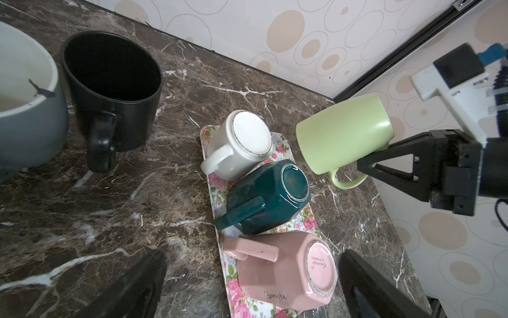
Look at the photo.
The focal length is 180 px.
Q1. Someone behind the camera is looking at the green mug at (350, 129). Which way should they turn their head to see the white mug at (239, 148), left or right? Answer in JSON.
A1. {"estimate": "left"}

Q2. A guess about which side of the white mug at (239, 148) the green mug at (350, 129) is on turned out correct. Which side was guessed, left or right? Answer in JSON.
A2. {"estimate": "right"}

Q3. Which of the gripper's sides, right or left, faces the black mug at (113, 73) from the wrist camera's view? Answer in JSON.
A3. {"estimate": "left"}

Q4. Trimming a strip off just one side edge, which side, right or left, would you crop to cut out the pink mug at (284, 263) but keep the black mug at (113, 73)? Answer in JSON.
A4. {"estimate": "right"}

